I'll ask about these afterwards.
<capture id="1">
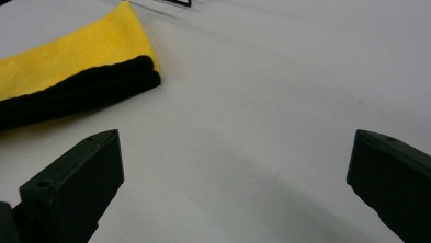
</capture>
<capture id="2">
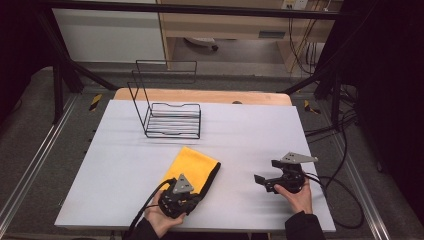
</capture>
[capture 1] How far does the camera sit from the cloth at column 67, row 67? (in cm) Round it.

approx. 25 cm

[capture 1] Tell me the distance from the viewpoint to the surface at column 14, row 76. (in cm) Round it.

approx. 26 cm

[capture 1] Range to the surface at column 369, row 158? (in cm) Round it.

approx. 8 cm

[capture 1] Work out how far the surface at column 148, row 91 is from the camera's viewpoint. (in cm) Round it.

approx. 22 cm

